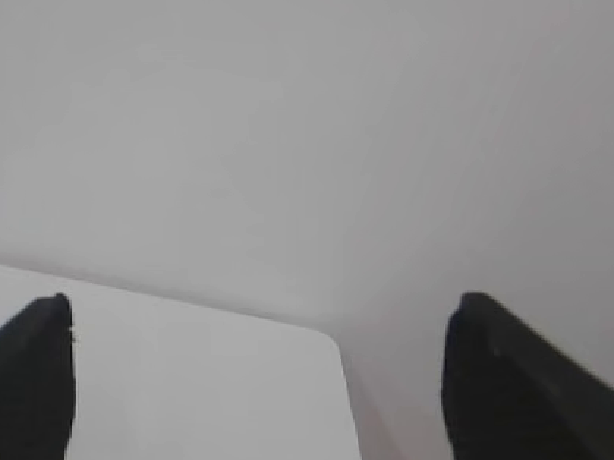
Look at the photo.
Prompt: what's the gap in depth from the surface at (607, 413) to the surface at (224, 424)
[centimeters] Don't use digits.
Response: sixty-three centimetres

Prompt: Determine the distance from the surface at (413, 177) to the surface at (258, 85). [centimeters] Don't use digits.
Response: nineteen centimetres

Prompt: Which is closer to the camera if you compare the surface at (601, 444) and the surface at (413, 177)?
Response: the surface at (601, 444)

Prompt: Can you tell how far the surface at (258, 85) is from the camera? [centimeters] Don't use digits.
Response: seventy centimetres

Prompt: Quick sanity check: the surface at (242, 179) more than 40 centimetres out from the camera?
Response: yes

